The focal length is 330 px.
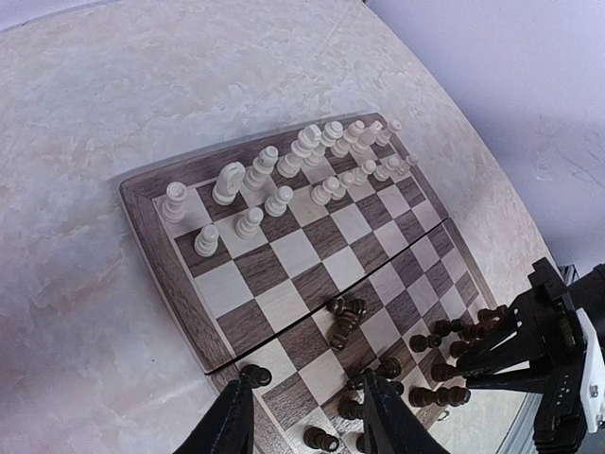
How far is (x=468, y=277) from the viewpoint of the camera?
322 millimetres

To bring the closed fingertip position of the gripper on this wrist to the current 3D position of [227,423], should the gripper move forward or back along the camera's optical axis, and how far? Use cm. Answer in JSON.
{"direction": "back", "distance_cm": 2.4}

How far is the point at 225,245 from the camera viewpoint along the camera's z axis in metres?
0.227

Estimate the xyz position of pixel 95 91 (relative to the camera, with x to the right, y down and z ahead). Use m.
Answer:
(-0.193, -0.127, 0.251)

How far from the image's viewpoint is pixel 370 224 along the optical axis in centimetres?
29.0

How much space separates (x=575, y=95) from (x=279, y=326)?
0.598m

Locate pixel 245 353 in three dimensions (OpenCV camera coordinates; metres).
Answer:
(-0.038, 0.081, 0.204)

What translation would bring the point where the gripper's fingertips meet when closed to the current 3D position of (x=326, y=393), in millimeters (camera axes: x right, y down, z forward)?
(15, 65, 119)

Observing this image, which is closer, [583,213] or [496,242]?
[496,242]

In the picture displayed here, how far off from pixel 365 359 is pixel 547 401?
13.7cm

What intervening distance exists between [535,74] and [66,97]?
67.8 cm

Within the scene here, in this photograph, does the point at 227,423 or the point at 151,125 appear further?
the point at 151,125

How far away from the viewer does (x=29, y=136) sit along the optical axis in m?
0.209

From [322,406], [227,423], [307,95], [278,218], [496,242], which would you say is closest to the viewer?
[227,423]

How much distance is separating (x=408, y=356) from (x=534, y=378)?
10.6 centimetres

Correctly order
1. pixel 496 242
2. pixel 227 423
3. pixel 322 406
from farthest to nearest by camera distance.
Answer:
pixel 496 242, pixel 322 406, pixel 227 423

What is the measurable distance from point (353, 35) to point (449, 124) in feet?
0.691

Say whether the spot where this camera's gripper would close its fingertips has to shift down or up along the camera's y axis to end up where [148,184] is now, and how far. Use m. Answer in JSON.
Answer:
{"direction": "up", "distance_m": 0.081}

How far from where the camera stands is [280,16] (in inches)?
16.24

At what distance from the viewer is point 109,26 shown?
28.4 centimetres

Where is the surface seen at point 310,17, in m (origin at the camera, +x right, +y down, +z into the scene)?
(0.011, -0.322, 0.444)

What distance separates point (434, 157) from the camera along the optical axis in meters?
0.423

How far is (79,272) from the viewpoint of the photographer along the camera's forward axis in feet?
0.645

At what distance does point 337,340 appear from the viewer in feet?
0.725

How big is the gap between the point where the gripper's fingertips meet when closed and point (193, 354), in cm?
12.9

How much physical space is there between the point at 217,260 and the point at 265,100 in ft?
0.626

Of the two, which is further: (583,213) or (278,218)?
(583,213)
